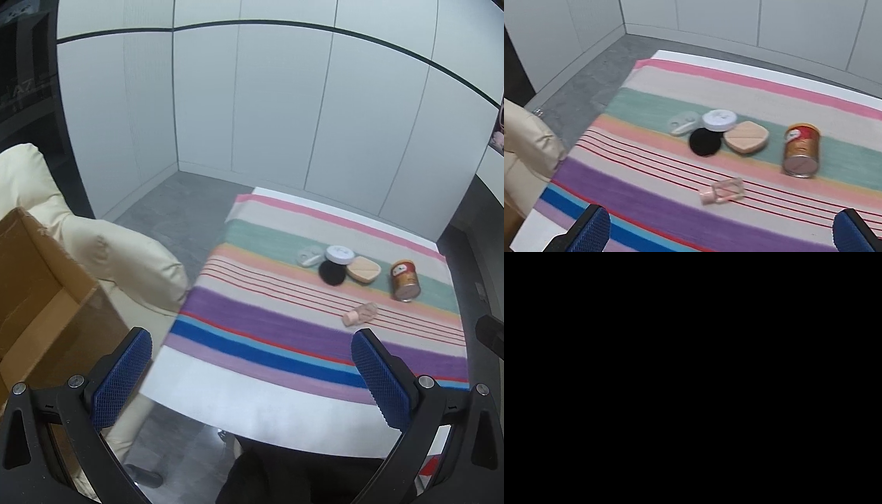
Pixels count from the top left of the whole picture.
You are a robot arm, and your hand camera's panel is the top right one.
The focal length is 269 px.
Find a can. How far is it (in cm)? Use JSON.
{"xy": [800, 149], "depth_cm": 36.1}
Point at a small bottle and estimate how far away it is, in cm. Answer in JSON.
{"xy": [723, 192], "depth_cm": 36.7}
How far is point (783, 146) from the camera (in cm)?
42.8
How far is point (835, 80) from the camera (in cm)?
124.9
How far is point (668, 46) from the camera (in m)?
1.480
